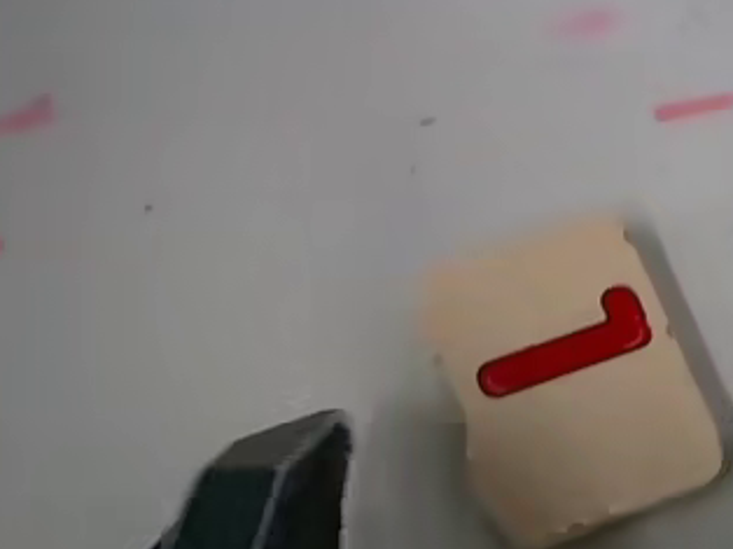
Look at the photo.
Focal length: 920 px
How far does the spot at pixel (10, 540) lie from the point of view of this shot?
a) 108 mm b) 444 mm c) 219 mm d) 53 mm
Answer:
a) 108 mm
the depth at the spot at pixel (309, 82)?
a) 86 mm b) 205 mm c) 133 mm
Answer:
c) 133 mm
What's the as-the-crow-flies distance from the spot at pixel (155, 248) to the spot at pixel (190, 381)?
a) 34 mm b) 20 mm
Answer:
b) 20 mm
